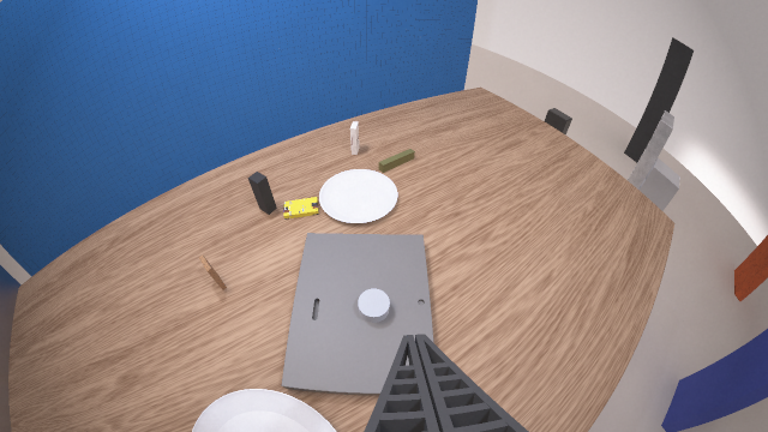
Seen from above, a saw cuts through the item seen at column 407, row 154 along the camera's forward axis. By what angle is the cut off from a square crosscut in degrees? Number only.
38
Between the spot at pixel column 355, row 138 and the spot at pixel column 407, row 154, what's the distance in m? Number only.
0.10
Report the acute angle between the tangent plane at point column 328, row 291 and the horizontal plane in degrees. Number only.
0
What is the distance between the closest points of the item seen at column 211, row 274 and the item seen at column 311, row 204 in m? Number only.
0.14
